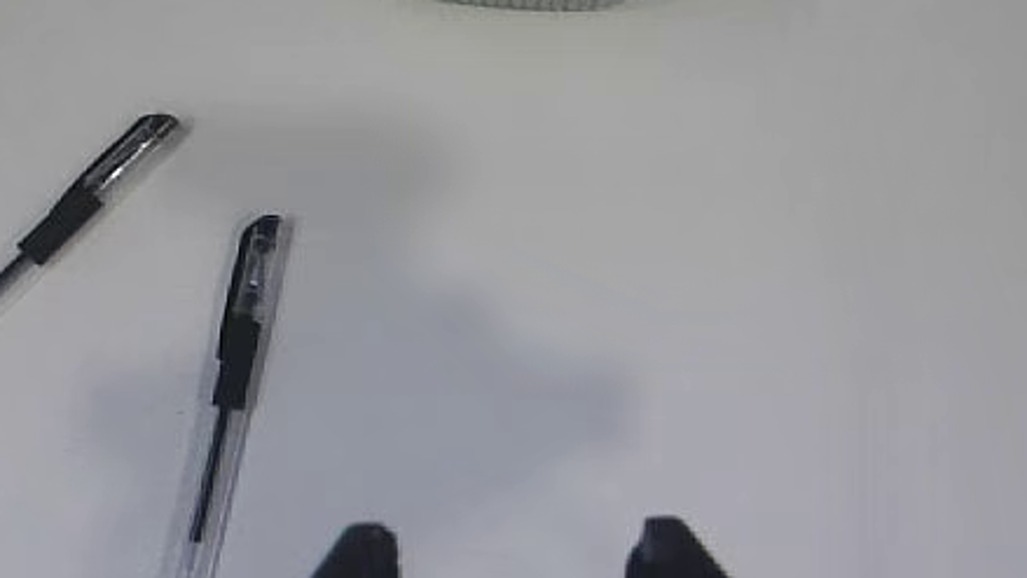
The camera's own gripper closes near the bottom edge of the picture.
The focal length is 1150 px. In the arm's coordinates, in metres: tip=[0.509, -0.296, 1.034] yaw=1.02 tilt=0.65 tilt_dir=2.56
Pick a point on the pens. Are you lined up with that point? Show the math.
Pens: at (1, 284)
Where the gripper would land if it went straight down: (474, 570)
Gap right in the picture ≈ -0.157 m
Gap up in the picture ≈ 0.096 m
Picture right, in the arm's axes = (cos(yaw), sin(yaw)) = (cos(1.02), sin(1.02)) = (0.523, 0.852)
Picture up, in the arm's axes = (-sin(yaw), cos(yaw)) = (-0.852, 0.523)
Move = gap right × picture right + gap up × picture up = -0.157 × (0.523, 0.852) + 0.096 × (-0.852, 0.523) = (-0.164, -0.084) m
Target = tip + move = (0.509, -0.296) + (-0.164, -0.084) = (0.345, -0.380) m
Distance to move = √((-0.164)² + (-0.084)²) = 0.184 m
Lined up (within 0.02 m)? 0.184 ≥ 0.02, so no
